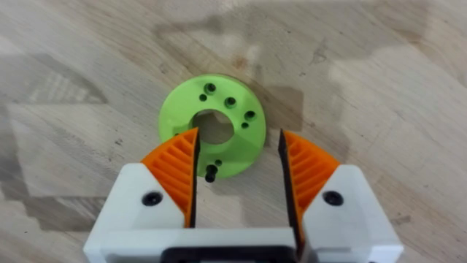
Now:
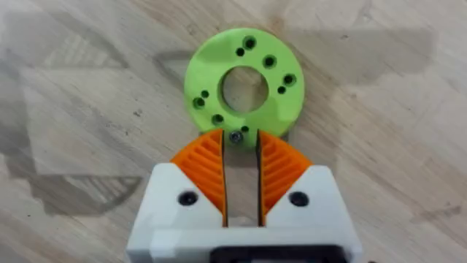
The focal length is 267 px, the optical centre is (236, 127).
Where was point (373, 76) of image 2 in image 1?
[329, 107]
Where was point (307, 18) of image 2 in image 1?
[268, 58]
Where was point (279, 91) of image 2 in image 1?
[243, 126]
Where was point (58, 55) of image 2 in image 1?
[41, 92]
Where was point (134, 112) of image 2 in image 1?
[115, 141]
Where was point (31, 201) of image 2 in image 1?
[27, 219]
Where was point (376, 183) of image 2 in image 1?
hidden
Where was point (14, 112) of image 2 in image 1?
[5, 143]
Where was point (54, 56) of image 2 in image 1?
[37, 93]
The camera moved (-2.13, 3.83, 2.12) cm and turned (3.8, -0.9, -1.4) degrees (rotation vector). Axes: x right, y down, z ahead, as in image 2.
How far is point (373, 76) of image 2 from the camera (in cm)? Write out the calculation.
Match in image 1: (329, 107)
Lens distortion: small
With the camera's turn undone = (329, 107) rotated by (-3.8, 0.9, 1.4) degrees = (334, 127)
Parallax in y = 127 - 76 = 51 px
Pixels from centre = 127 - 127 = 0 px
Depth = (focal length * move down - pixels from centre * move ahead) / parallax = (267 * 3.83 - 0 * 2.12) / 51 = (1022.61 - 0) / 51 = 1022.61 / 51 = 20.1 cm
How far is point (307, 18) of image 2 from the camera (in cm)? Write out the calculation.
Match in image 1: (268, 58)
Lens distortion: small
With the camera's turn undone = (268, 58) rotated by (-3.8, 0.9, 1.4) degrees = (273, 77)
Parallax in y = 77 - 18 = 59 px
Pixels from centre = 77 - 127 = -50 px
Depth = (focal length * move down - pixels from centre * move ahead) / parallax = (267 * 3.83 - (-50) * 2.12) / 59 = (1022.61 - (-106)) / 59 = 1128.61 / 59 = 19.1 cm
